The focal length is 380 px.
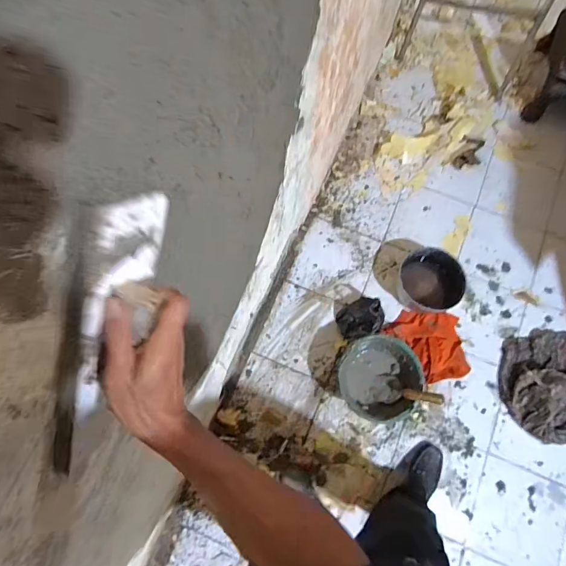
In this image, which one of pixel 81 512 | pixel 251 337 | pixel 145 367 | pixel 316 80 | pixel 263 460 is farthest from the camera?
pixel 251 337

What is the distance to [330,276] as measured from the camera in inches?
59.12

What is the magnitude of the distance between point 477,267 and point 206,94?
1.372 metres

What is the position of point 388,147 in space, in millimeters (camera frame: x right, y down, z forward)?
(468, -594, 1651)

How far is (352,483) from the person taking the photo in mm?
1269

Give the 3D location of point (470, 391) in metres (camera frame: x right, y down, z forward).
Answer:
(0.689, 0.397, 1.376)

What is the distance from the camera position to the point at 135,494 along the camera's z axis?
777mm

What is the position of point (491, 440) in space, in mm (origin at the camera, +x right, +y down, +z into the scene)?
(736, 551, 1320)

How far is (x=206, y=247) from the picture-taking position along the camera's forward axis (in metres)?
0.610

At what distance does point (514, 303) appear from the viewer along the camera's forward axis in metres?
1.447

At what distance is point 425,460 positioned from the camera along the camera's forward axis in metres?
1.282

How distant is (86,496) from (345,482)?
955mm

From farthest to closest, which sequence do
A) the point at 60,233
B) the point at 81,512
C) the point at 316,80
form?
the point at 316,80 → the point at 81,512 → the point at 60,233

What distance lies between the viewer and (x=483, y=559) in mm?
1223

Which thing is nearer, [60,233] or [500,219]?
[60,233]

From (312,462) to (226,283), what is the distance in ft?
2.781

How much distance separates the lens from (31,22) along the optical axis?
22.1cm

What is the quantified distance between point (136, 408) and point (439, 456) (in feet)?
4.026

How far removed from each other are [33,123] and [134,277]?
0.178 m

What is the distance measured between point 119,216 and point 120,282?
0.072 meters

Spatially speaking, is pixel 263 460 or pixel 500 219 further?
pixel 500 219

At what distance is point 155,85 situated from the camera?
0.341 m

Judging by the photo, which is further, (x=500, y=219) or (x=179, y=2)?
(x=500, y=219)
